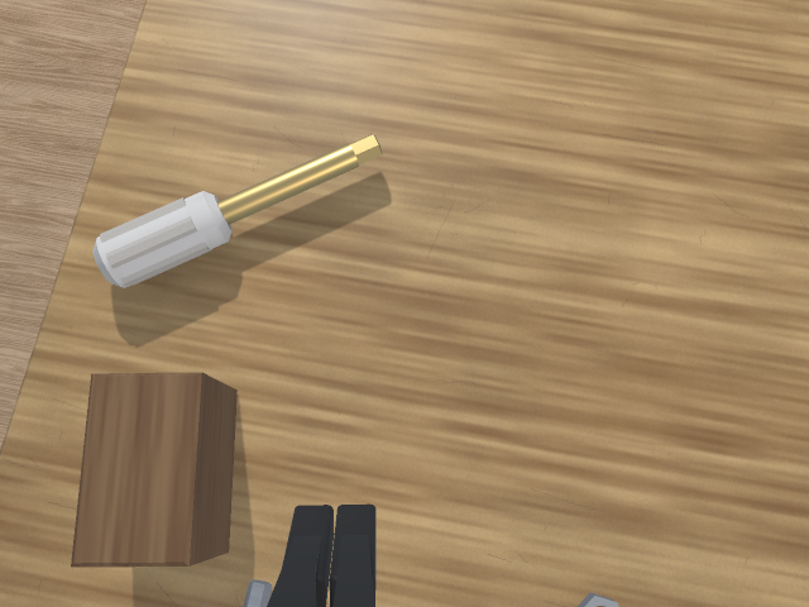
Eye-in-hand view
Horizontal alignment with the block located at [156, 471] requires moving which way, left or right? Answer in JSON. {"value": "left"}
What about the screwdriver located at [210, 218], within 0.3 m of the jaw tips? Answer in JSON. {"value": true}
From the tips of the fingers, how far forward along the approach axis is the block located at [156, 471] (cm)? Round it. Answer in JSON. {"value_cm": 5}
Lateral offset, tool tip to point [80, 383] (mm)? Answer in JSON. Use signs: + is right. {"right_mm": -99}
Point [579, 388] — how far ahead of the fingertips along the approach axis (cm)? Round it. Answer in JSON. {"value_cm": 9}
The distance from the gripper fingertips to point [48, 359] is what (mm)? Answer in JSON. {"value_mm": 156}
